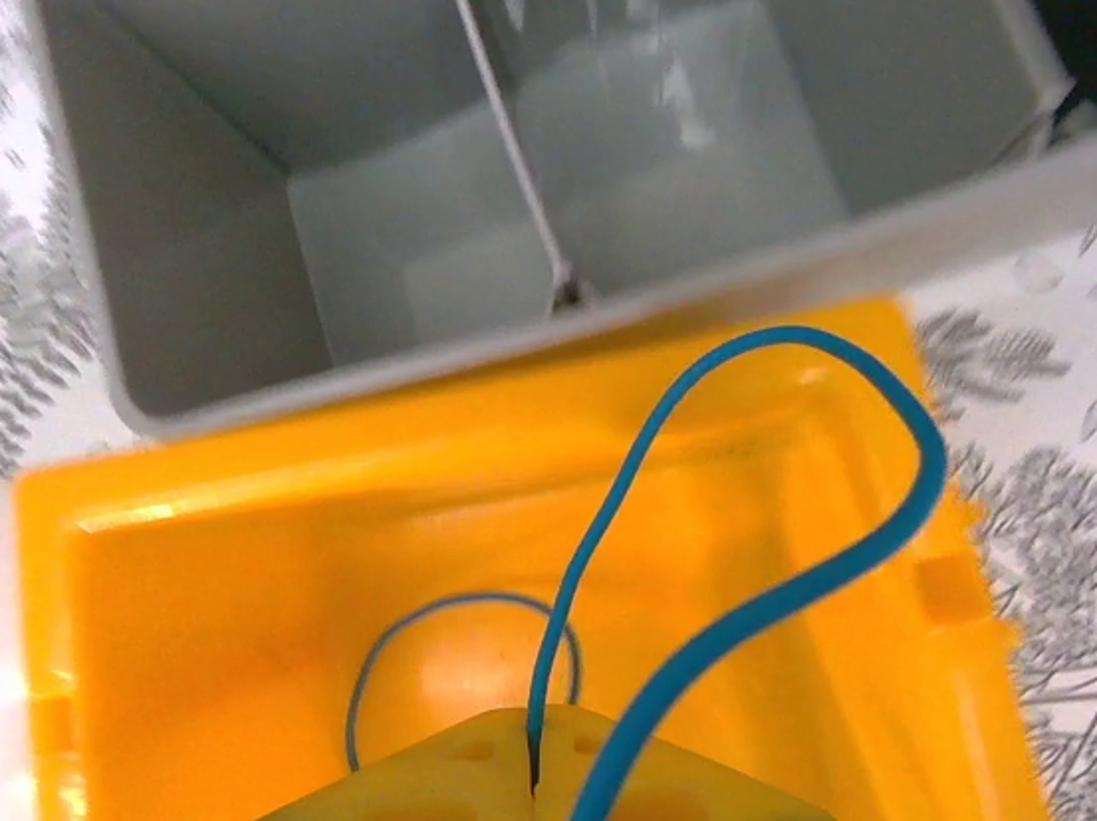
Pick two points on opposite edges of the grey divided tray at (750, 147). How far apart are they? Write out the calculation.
Real size: about 12.5 cm
Opposite edges: (82, 210), (1033, 20)
Apparent size = sqrt((1033 - 82)^2 + (210 - 20)^2) = 970 px
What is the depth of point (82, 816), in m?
0.10
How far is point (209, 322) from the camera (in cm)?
13.2
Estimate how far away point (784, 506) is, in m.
0.16
